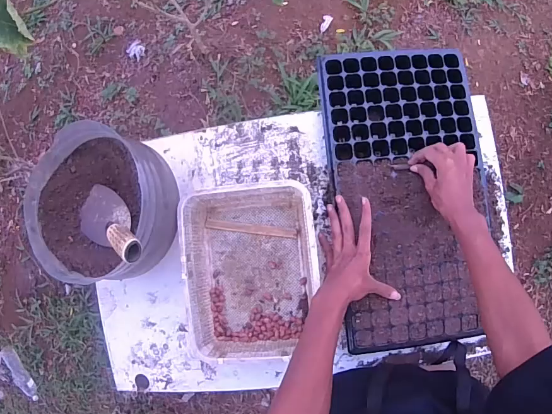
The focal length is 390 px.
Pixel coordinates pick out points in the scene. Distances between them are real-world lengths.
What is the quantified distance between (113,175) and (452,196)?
544mm

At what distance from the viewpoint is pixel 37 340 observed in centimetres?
160.0

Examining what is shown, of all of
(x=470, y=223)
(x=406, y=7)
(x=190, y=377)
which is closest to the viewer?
(x=470, y=223)

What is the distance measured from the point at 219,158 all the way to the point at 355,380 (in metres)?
0.461

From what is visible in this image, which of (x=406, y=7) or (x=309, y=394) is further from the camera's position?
(x=406, y=7)

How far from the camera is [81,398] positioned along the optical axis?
1561mm

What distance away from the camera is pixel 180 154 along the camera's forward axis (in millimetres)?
735

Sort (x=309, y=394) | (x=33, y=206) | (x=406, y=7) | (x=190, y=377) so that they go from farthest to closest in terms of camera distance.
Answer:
(x=406, y=7), (x=190, y=377), (x=33, y=206), (x=309, y=394)

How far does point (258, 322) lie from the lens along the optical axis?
2.218 ft

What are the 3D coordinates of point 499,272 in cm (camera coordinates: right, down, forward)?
(28.6, 8.5, 43.5)

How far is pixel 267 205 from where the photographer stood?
0.698 meters

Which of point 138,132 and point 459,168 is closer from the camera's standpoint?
point 459,168

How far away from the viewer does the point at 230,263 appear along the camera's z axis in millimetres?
698

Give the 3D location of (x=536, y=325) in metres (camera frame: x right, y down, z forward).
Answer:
(0.297, 0.139, 0.357)

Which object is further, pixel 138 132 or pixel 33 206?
pixel 138 132

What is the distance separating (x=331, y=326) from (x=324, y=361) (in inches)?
2.25

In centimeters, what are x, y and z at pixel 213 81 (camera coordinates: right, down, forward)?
(-24.3, -47.0, 139.2)

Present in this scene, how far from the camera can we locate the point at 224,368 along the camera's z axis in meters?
0.691

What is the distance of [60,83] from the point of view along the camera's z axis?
65.13 inches

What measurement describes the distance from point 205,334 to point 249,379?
12.4cm

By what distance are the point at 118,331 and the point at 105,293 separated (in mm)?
83

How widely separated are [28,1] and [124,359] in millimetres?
2150

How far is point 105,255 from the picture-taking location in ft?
1.915
